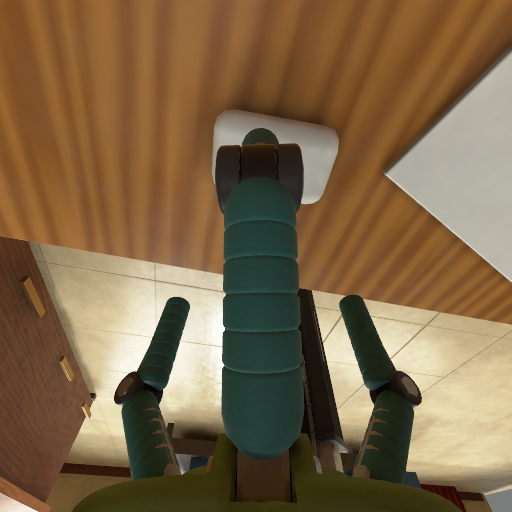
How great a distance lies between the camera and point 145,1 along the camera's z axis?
166 mm

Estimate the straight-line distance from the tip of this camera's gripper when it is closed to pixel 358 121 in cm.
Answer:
15.7

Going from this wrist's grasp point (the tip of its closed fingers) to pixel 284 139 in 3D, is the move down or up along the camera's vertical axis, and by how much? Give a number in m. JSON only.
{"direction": "up", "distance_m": 0.090}

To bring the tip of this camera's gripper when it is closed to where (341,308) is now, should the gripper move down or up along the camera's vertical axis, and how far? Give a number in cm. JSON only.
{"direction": "down", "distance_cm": 2.6}

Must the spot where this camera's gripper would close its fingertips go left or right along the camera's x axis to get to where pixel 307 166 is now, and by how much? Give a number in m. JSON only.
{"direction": "right", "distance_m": 0.037}

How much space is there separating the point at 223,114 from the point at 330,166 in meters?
0.09

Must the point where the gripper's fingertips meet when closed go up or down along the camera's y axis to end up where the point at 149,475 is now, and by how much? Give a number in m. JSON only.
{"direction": "down", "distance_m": 0.062}

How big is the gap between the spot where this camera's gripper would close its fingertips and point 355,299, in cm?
5.5

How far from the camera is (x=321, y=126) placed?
19.5 cm

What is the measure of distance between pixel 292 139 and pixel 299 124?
0.01 m

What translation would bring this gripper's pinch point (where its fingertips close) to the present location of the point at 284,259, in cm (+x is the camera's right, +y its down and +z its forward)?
(0.1, -0.3, -9.0)

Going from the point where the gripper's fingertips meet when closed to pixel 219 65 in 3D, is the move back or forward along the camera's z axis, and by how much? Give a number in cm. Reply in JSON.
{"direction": "forward", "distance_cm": 5.4}

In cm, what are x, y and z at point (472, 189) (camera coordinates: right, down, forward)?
(19.8, -6.1, 23.5)

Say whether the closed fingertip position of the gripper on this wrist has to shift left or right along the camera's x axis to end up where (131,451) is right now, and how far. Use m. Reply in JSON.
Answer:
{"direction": "left", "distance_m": 0.046}

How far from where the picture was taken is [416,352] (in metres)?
1.96

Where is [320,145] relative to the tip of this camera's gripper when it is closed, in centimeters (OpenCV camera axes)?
(4.5, -8.7, 6.0)

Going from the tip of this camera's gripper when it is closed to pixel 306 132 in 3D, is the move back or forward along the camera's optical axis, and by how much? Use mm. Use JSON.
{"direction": "forward", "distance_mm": 58}

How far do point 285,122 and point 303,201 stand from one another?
2.53 inches

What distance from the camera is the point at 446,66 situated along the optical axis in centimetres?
18.5

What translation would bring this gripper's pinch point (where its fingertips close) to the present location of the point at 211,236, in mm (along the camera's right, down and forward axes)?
(-52, -25, 148)
